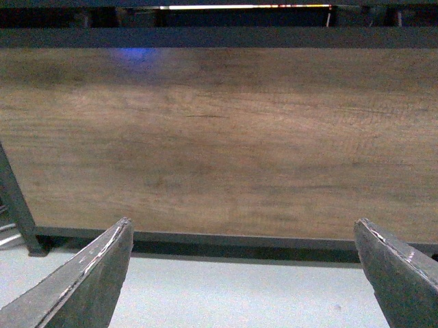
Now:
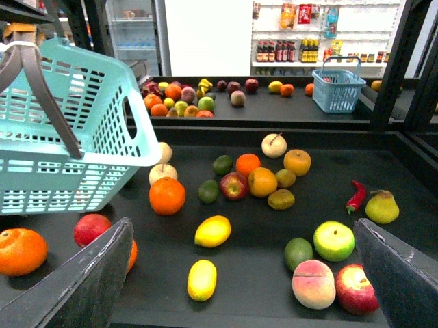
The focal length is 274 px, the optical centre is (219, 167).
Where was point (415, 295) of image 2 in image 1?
on the gripper
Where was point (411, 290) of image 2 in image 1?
on the gripper
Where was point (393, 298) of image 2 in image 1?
on the gripper
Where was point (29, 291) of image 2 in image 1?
on the gripper
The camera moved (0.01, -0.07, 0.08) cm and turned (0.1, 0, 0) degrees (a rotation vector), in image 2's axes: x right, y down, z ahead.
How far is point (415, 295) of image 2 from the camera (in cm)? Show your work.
Same point in image 1: it moves with the camera, so can't triangulate
Depth by eye ≈ 7.3 cm
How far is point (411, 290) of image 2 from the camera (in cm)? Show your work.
Same point in image 1: it moves with the camera, so can't triangulate
Depth by eye ≈ 7.4 cm
